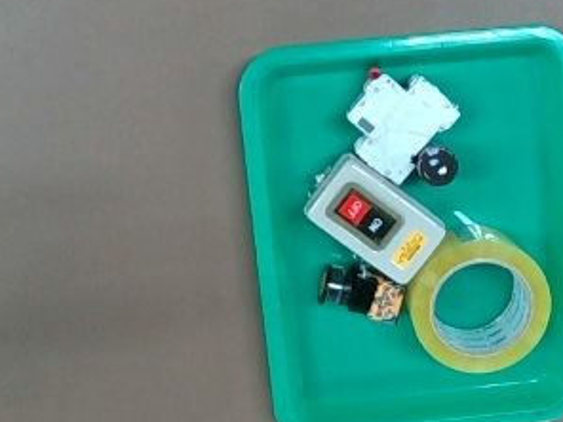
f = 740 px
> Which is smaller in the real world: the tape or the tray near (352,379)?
tape
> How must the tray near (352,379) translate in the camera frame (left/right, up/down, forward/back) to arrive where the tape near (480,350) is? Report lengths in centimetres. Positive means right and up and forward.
[10.2, 3.4, -4.4]
